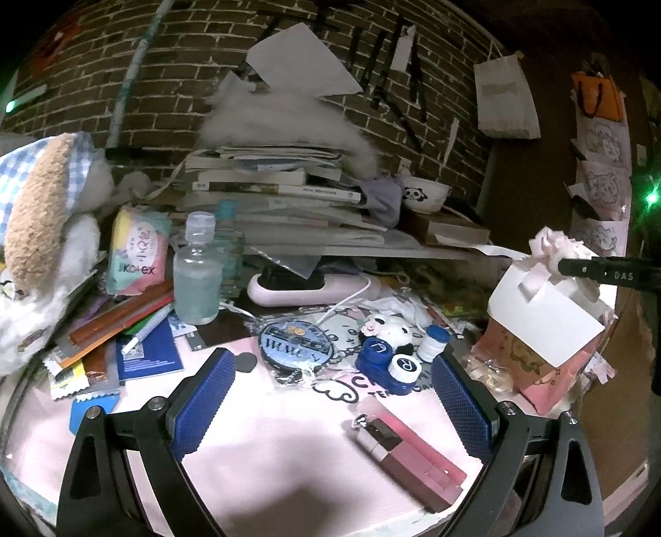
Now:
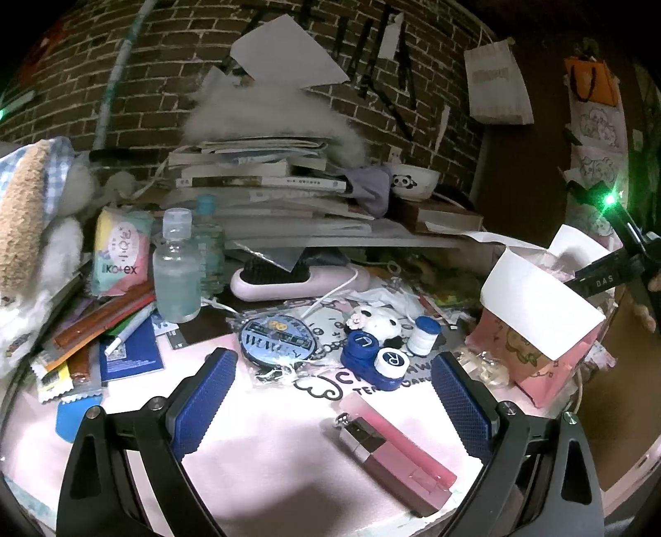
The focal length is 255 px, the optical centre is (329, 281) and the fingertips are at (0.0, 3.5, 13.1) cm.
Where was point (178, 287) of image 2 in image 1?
[199, 289]
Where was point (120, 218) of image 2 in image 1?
[139, 218]
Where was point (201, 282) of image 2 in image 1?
[220, 285]
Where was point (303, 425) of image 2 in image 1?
[323, 426]
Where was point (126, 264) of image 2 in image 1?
[144, 264]
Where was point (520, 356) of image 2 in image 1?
[524, 365]
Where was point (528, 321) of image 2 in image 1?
[532, 329]
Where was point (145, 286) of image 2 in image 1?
[163, 287]
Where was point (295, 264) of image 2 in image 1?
[312, 271]
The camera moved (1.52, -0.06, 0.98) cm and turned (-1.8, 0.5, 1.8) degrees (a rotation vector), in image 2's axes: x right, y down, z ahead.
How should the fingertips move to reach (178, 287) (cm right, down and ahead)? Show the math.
Match in image 1: (199, 289)
Lens distortion: too large to triangulate
Estimated depth ≈ 19.9 cm
Right of the camera ≈ -13.5 cm
Down from the camera ≈ 0.5 cm
From the fingertips = (right, down, depth) - fingertips = (-13.5, 0.5, 19.9) - (0.0, 3.5, 13.1) = (-13.5, -3.0, 6.8) cm
Is that point where the fingertips would close? no
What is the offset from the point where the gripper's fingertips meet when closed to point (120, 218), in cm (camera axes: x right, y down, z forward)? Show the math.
Match in image 1: (139, 218)
Lens distortion: too large to triangulate
Estimated depth ≈ 19.3 cm
Right of the camera ≈ -22.0 cm
Down from the camera ≈ -6.6 cm
From the fingertips = (right, down, depth) - fingertips = (-22.0, -6.6, 19.3) - (0.0, 3.5, 13.1) = (-22.0, -10.1, 6.2) cm
Is that point where the fingertips would close? no
